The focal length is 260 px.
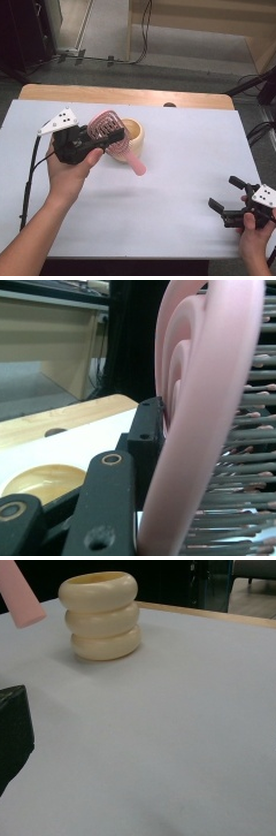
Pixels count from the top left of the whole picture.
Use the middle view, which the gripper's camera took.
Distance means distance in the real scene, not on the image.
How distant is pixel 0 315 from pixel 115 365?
62.2cm

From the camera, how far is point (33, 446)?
0.43 m

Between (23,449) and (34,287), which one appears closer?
(23,449)

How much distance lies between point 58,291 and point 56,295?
0.069 feet

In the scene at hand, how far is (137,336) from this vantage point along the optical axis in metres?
1.43

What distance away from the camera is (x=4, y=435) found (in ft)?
1.52

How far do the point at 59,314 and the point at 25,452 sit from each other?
4.631 feet

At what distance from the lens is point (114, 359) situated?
4.999 ft

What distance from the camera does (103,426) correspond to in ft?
1.71

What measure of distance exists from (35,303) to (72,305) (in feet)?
0.72

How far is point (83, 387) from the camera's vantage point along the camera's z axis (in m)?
1.95

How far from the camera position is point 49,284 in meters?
1.30

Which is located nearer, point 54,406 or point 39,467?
point 39,467

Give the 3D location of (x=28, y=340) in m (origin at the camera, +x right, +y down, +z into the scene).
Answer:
(-0.619, -0.443, 1.571)

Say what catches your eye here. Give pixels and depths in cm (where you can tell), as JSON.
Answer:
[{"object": "brush", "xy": [205, 410]}, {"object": "cup", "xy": [41, 481], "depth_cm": 26.4}]

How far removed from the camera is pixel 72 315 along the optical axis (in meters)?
1.68

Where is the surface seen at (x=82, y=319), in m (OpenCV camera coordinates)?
(-0.353, -0.641, 1.735)

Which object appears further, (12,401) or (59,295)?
(12,401)
